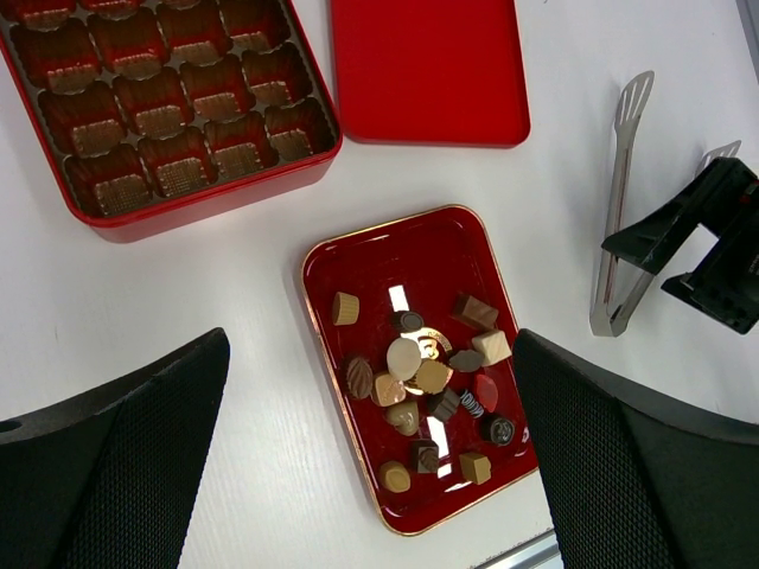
Are the gripper fingertips closer than 150 mm to the tray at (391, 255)? Write 1 for yes and 0 for no. 0
How far would my fingertips travel in a straight line to get to the box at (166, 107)? 284 mm
State the distance between the gripper fingertips and the lid. 343 mm
